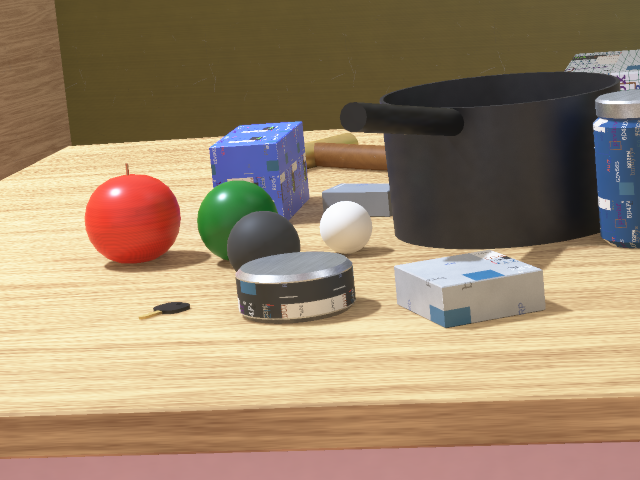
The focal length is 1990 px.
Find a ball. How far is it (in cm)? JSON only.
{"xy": [346, 227], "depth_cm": 160.1}
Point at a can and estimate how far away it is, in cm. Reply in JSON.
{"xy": [295, 287], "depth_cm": 139.6}
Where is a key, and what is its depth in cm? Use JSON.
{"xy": [167, 309], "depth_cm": 147.3}
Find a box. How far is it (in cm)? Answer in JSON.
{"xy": [265, 162], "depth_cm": 176.1}
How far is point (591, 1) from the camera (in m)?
4.456
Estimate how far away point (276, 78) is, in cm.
484.9
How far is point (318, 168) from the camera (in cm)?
206.4
